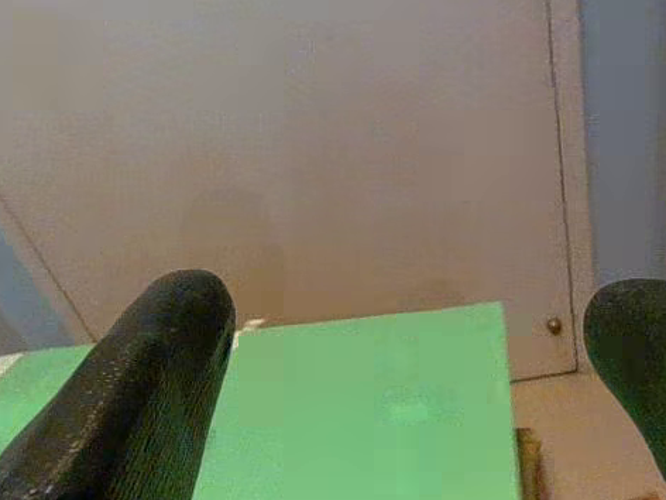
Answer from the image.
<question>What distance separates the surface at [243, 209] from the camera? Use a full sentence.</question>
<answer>Looking through the camera, the surface at [243, 209] is about 89.8 cm away.</answer>
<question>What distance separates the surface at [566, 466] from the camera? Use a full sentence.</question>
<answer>Looking through the camera, the surface at [566, 466] is about 87.5 cm away.</answer>
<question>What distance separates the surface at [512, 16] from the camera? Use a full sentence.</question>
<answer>Looking through the camera, the surface at [512, 16] is about 73.2 cm away.</answer>
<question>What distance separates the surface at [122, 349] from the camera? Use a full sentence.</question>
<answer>Looking through the camera, the surface at [122, 349] is about 7.5 cm away.</answer>
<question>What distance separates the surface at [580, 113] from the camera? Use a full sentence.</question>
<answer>Looking through the camera, the surface at [580, 113] is about 77.5 cm away.</answer>
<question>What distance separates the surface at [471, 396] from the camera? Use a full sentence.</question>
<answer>Looking through the camera, the surface at [471, 396] is about 36.8 cm away.</answer>
